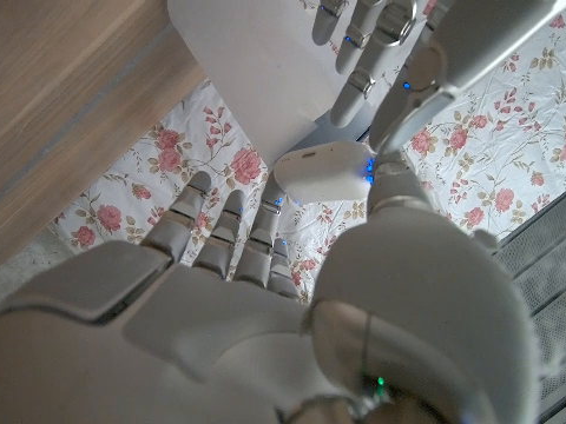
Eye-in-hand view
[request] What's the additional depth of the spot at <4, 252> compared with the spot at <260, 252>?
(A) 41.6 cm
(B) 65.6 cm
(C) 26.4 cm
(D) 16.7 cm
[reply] A
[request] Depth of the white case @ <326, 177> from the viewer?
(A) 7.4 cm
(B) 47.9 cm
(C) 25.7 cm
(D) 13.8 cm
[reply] D
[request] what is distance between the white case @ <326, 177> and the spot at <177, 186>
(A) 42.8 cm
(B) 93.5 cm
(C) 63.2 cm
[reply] C
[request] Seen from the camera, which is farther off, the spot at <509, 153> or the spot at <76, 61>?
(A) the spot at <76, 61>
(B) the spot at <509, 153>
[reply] B
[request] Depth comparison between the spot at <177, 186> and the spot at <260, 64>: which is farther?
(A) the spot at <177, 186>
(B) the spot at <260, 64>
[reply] A
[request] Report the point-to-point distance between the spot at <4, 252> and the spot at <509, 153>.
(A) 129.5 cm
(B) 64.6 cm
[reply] A
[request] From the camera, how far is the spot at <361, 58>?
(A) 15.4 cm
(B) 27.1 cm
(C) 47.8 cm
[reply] A
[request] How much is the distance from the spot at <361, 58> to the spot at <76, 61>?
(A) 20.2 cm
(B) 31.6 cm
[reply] B
